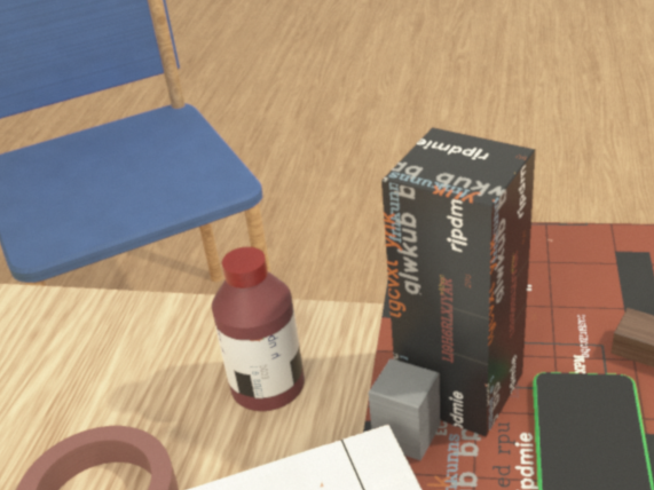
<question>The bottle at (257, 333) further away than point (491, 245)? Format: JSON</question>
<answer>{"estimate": true}</answer>
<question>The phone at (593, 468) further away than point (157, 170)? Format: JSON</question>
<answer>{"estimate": false}</answer>
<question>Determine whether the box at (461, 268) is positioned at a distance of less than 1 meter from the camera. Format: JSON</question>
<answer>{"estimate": true}</answer>
